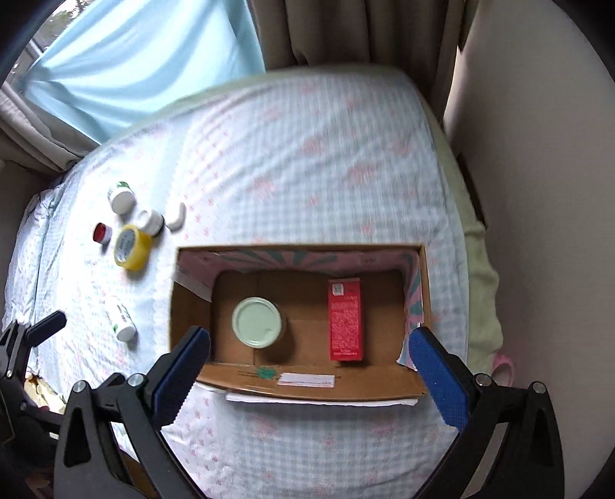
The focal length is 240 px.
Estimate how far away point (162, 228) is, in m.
0.43
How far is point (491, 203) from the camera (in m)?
0.44
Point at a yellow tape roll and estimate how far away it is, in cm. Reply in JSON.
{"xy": [130, 243], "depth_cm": 42.1}
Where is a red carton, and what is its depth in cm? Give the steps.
Position in the image: (344, 319)
Opposite edges: (344, 278), (346, 361)
Span in pixels = sqrt((346 - 344)^2 + (361 - 278)^2) = 83 px
Actual span ≈ 10.6 cm
Distance = focal length * actual span / span in pixels = 240 * 10.6 / 83 = 30.7 cm
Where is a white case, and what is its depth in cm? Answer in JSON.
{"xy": [176, 217], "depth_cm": 40.9}
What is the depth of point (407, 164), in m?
0.36
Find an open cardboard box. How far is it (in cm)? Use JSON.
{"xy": [191, 307], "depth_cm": 30.8}
